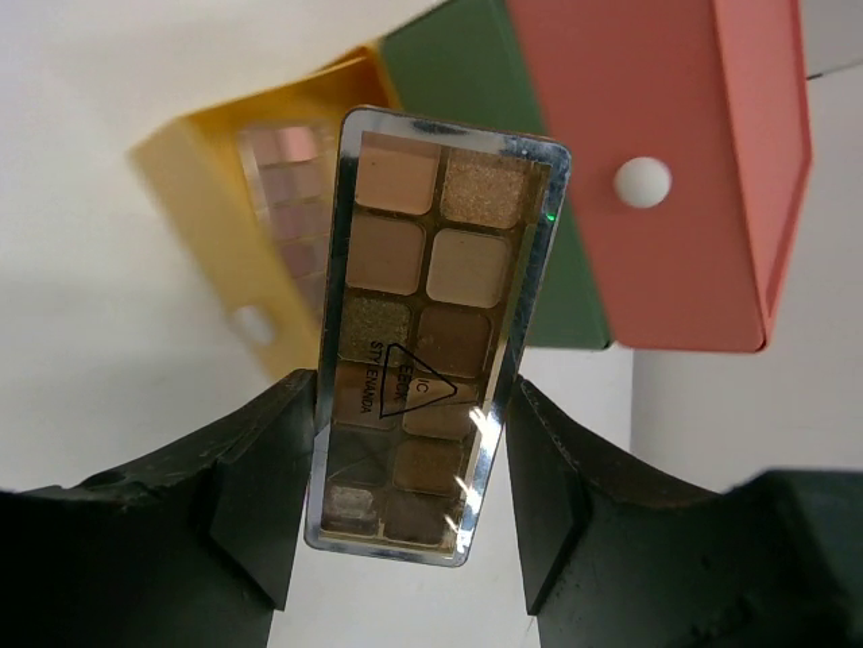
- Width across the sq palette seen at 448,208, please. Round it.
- Maybe 5 cm.
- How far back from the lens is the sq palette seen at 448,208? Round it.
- Close to 12 cm.
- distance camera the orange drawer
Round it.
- About 19 cm from the camera.
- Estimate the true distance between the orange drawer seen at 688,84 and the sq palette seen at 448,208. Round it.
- Looks like 13 cm.
